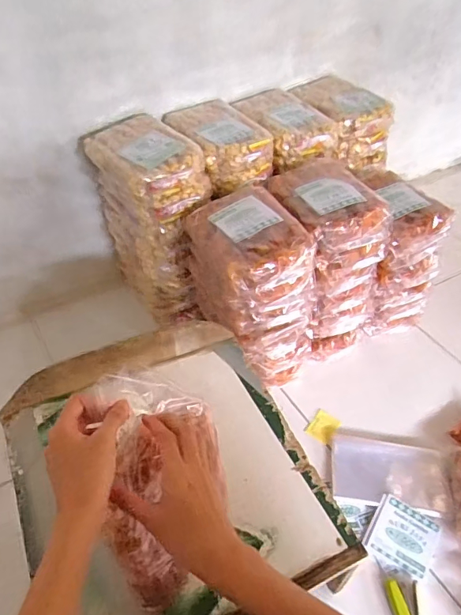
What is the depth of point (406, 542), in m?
0.771
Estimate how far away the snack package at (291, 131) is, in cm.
106.4
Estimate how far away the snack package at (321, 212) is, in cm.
88.2
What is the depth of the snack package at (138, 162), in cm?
92.2
